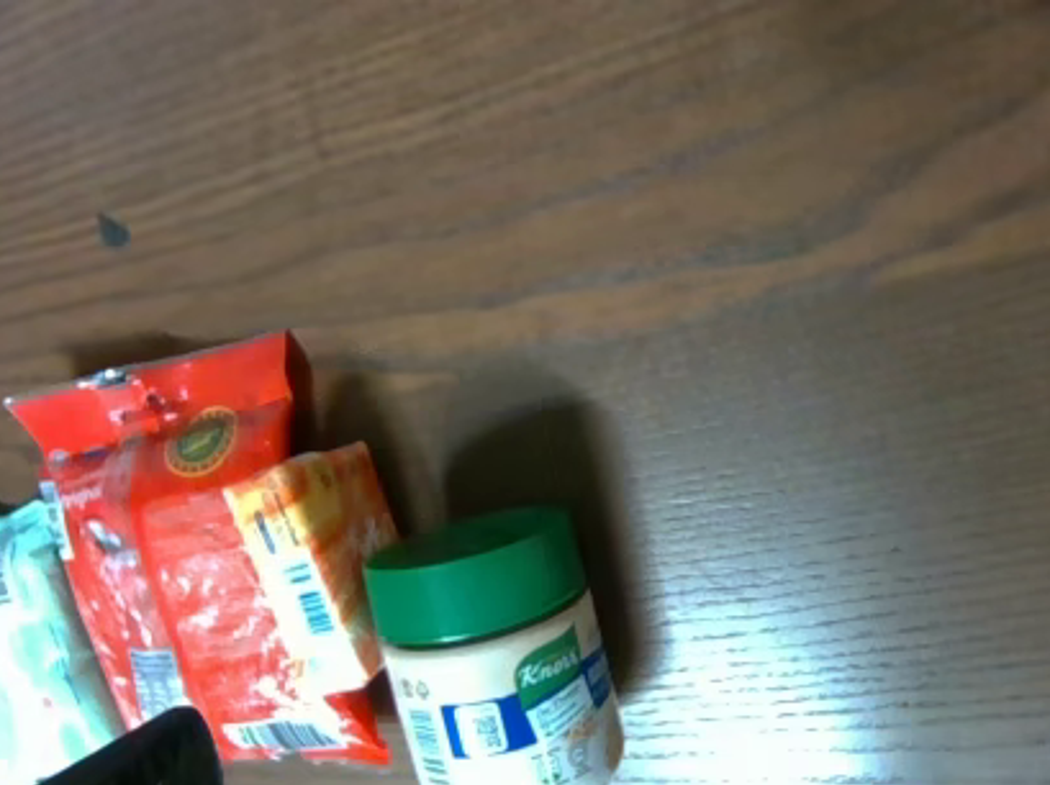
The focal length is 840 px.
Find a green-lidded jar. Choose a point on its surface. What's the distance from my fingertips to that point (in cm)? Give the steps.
Where the fingertips would meet: at (614, 764), depth ≈ 9.5 cm
Green-lidded jar: at (478, 588), depth ≈ 23.2 cm
Forward = object depth - fingertip depth = 23.2 - 9.5 = 13.7 cm
Right of the fingertips ≈ -3.8 cm
Down from the fingertips ≈ 0.1 cm
Straight-line distance = √(forward² + right² + down²) = √(13.7² + (-3.8)² + 0.1²) = 14.2 cm
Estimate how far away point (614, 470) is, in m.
0.278
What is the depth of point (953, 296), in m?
0.239
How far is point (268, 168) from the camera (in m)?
0.290
